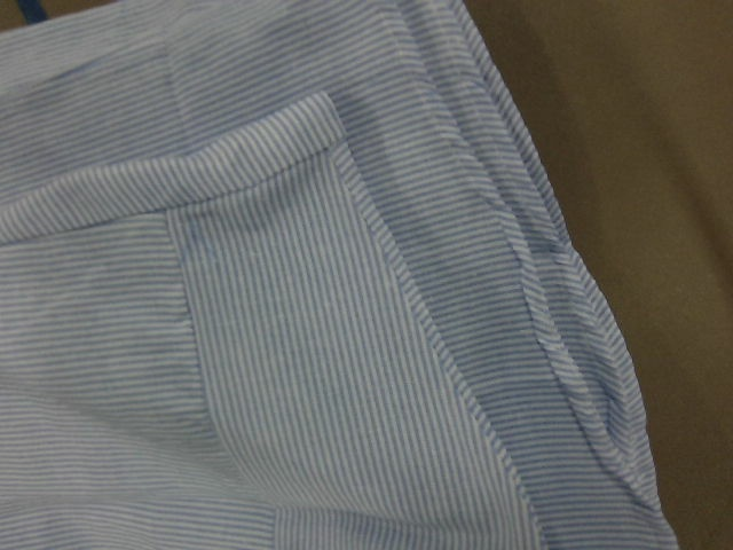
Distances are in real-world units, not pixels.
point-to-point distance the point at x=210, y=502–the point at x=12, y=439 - 80 millimeters
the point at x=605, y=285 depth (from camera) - 180 millimeters
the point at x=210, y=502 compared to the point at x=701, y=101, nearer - the point at x=701, y=101
